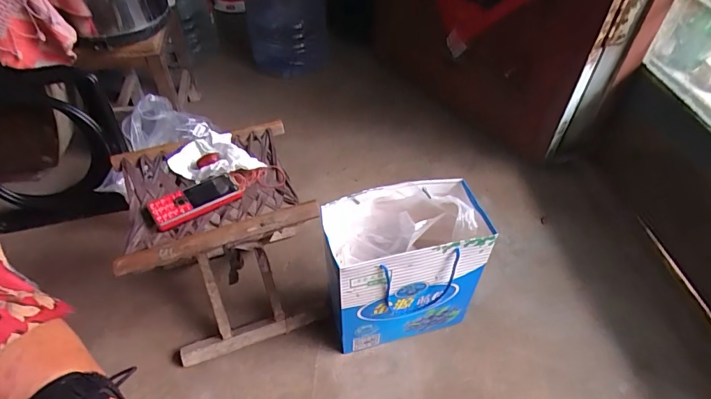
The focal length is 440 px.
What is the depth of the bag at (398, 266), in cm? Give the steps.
Opposite edges: (329, 276), (498, 234)
True span ≈ 30.0 cm
Span in the image = sqrt((498 - 329)^2 + (276 - 234)^2) = 174 px
Distance from the camera = focal length * true span / span in the image = 440 * 30.0 / 174 = 75.9 cm
